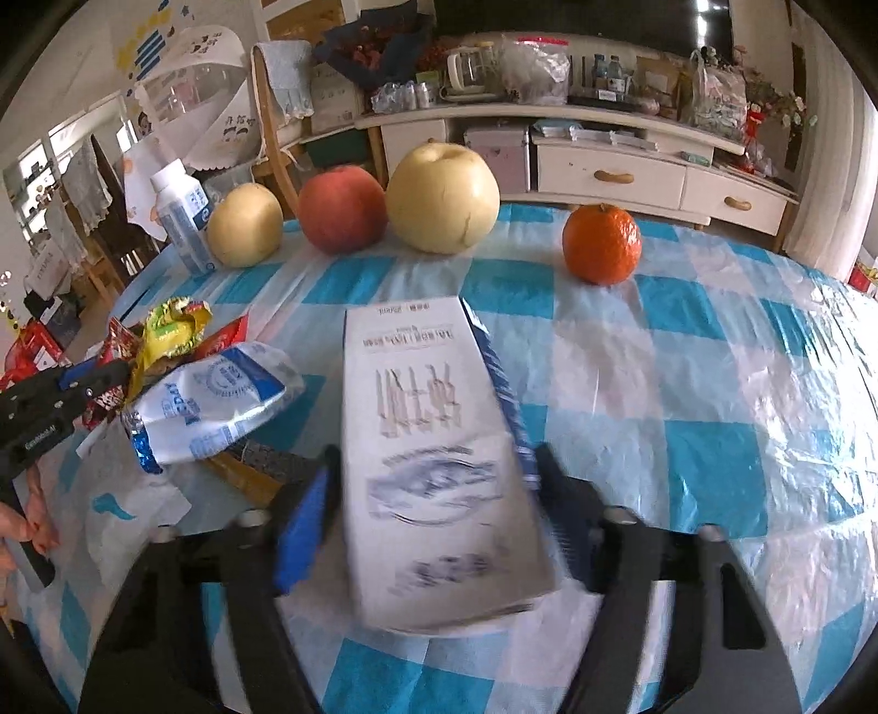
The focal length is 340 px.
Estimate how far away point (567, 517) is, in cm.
7.5
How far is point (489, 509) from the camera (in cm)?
8.5
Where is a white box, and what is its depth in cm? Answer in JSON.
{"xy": [433, 455], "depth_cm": 9.7}
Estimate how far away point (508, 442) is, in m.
0.100
